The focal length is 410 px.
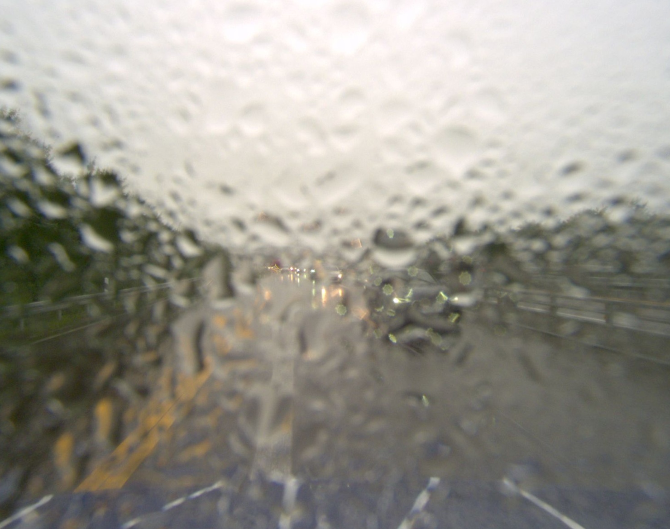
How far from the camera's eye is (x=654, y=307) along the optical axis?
46.3 ft

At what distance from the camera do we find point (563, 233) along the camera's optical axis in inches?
2404

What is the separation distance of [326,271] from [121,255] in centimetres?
1714

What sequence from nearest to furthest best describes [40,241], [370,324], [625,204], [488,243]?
[370,324] → [40,241] → [625,204] → [488,243]

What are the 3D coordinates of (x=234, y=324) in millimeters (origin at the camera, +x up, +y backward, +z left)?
(-1816, -12166, 3132)

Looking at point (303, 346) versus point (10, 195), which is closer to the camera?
point (303, 346)

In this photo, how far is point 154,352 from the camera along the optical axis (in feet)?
26.7

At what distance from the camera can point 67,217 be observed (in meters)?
18.5

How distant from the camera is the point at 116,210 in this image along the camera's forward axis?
24.0 meters

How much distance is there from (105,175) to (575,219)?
5640 cm

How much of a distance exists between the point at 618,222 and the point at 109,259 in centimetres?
5467

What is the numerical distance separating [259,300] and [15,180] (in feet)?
36.7

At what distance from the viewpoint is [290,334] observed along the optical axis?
10126mm

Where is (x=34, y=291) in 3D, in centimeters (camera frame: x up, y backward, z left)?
(-112, -1577, 1247)

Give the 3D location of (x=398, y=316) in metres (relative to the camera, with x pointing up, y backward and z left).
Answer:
(-1.30, -10.40, -1.49)

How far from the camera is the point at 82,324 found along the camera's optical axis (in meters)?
12.7

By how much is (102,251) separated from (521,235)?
6475 cm

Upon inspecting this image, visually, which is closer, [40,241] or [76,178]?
[40,241]

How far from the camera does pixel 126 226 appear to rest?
92.0ft

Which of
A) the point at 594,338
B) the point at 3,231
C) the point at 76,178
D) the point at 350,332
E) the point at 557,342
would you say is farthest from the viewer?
the point at 76,178

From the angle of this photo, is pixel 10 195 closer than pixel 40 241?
Yes

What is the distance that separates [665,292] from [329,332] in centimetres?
1310

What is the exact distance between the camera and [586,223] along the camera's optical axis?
56.7m
